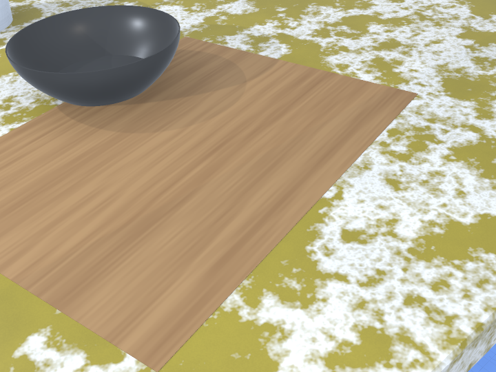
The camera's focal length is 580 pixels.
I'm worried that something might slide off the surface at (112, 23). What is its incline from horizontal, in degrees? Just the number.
63

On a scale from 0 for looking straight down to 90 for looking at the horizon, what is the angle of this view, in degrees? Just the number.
53

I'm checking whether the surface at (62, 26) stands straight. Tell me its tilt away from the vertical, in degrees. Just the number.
21

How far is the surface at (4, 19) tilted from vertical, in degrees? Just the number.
4

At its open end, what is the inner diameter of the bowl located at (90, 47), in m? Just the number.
0.12

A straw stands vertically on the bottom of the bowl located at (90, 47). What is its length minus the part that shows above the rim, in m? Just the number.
0.03

